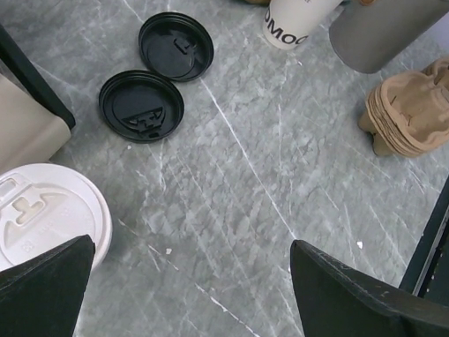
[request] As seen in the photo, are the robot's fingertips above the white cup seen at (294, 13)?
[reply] No.
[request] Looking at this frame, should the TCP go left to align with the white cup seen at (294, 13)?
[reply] No.
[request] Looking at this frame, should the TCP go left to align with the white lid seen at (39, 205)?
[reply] Yes.
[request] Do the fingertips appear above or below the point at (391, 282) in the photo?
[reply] In the photo, the fingertips are above the point at (391, 282).
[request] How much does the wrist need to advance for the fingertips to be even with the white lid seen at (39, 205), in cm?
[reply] Around 6.2cm to go.
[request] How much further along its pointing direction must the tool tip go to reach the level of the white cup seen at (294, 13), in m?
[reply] 0.373m.
